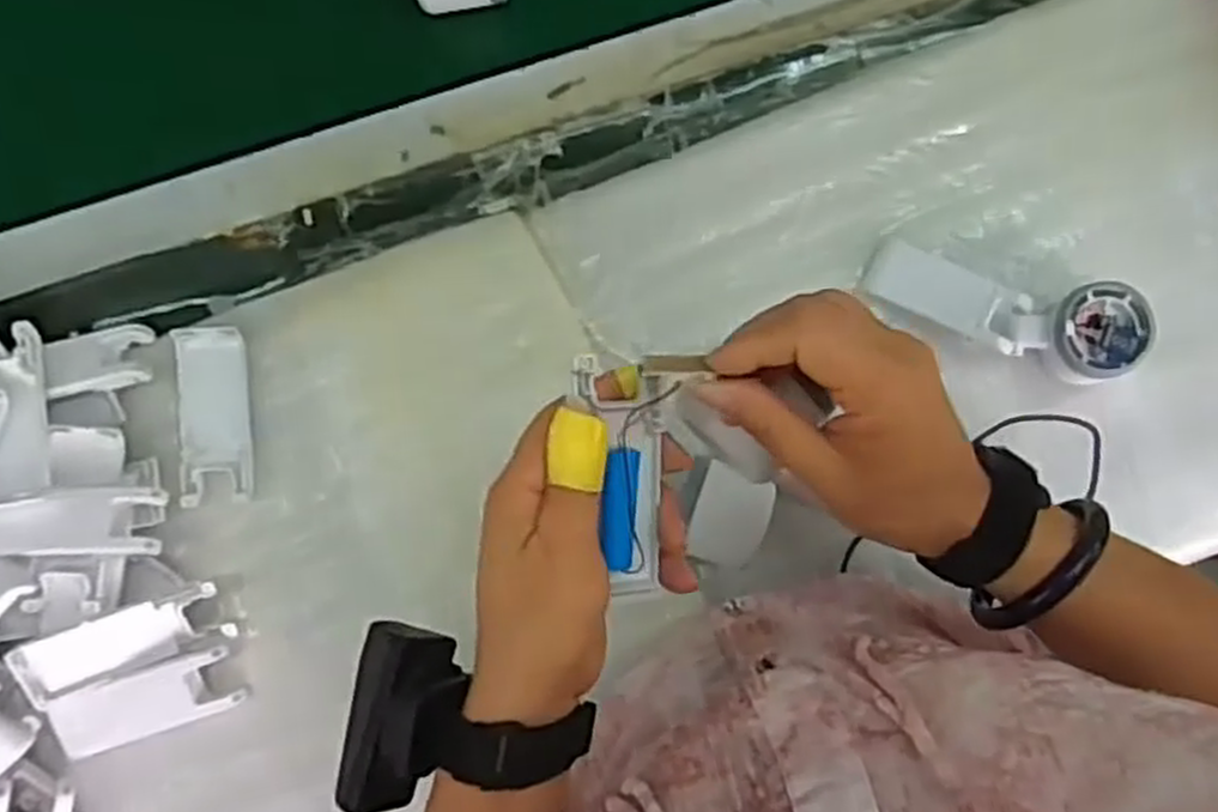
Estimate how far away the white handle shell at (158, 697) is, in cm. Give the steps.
Opposite edges: (52, 734), (237, 671)
Real size ≈ 11.3 cm
Size in pixels = √((237 − 52)² + (734 − 671)²) = 195 px
Focal length ≈ 940 px
Depth = focal length × real size ÷ size in pixels = 940 × 11.3 ÷ 195 = 54.5 cm
